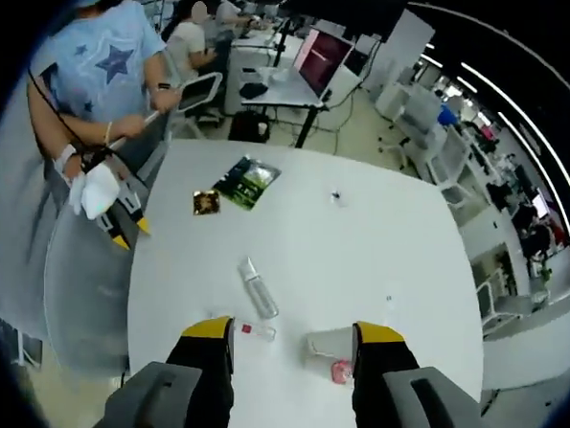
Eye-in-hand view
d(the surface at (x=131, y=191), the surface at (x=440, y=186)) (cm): 190
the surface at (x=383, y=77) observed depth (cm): 295
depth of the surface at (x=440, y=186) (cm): 133
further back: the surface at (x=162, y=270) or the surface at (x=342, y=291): surface at (x=342, y=291)
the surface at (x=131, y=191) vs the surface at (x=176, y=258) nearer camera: surface at (x=131, y=191)
